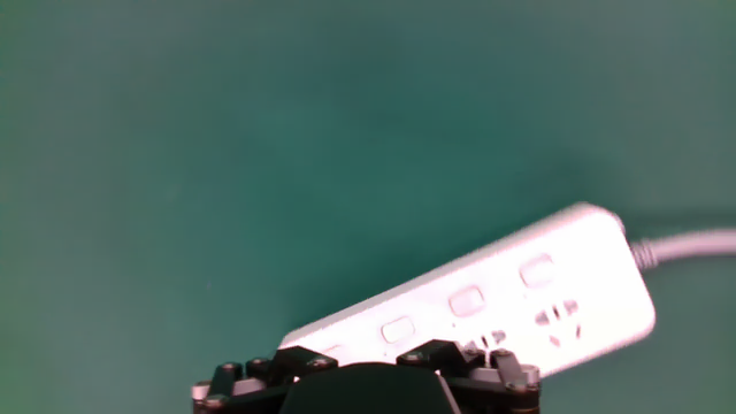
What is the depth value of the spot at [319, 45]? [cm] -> ~29.7 centimetres
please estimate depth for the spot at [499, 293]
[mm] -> ~281 millimetres
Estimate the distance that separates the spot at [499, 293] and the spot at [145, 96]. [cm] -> ~23.2 centimetres
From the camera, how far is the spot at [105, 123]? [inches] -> ~12.2 inches
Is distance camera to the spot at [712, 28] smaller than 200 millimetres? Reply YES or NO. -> NO
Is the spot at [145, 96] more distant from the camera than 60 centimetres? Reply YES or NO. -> NO
